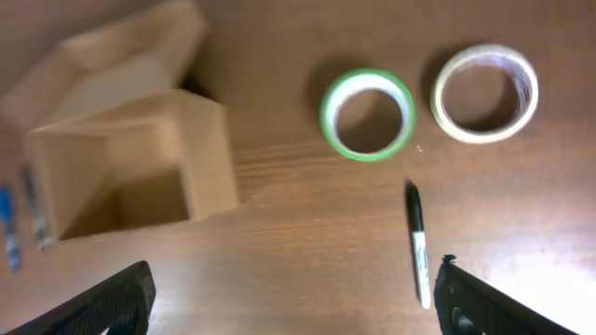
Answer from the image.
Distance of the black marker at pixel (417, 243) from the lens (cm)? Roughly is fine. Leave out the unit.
34
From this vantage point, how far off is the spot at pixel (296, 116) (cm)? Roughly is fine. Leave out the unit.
38
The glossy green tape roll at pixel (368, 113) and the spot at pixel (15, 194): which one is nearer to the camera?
glossy green tape roll at pixel (368, 113)
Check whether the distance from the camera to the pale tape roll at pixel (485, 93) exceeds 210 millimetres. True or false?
true
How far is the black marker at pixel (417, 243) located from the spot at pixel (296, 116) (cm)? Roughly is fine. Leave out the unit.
21
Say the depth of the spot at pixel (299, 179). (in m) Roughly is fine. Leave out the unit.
0.38
